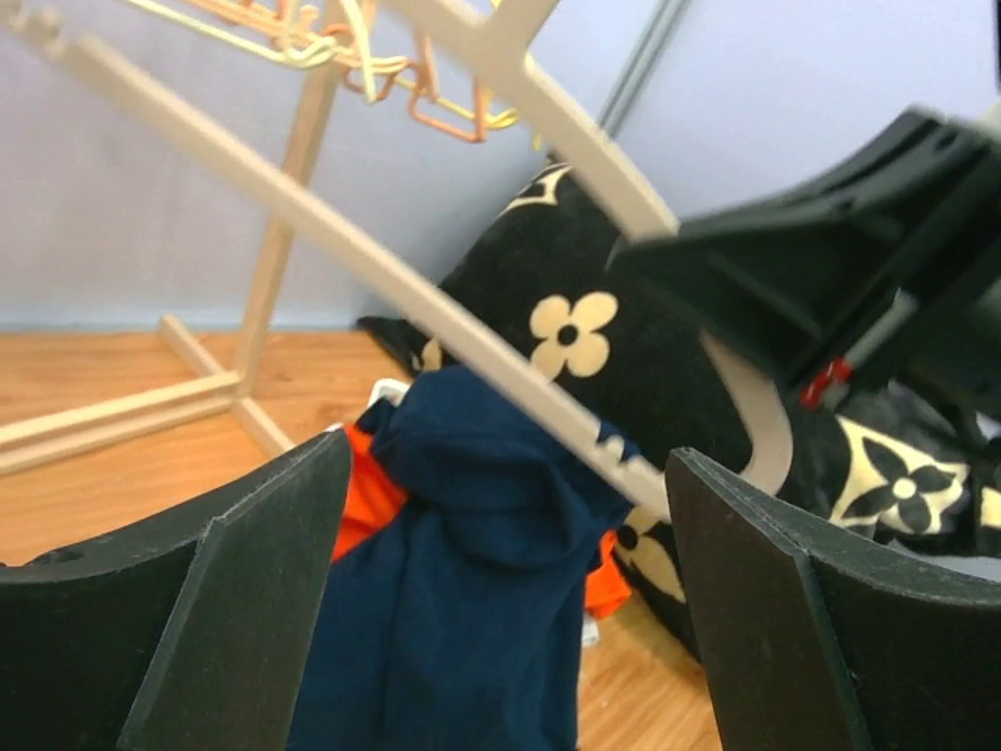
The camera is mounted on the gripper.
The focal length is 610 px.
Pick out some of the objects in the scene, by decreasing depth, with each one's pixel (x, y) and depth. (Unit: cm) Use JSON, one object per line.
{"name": "black floral pillow", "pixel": [884, 468], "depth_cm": 53.7}
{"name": "orange cloth", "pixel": [373, 501], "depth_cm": 40.7}
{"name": "dark blue cloth", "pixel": [455, 626], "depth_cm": 36.7}
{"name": "wooden clothes rack", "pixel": [495, 47], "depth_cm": 20.2}

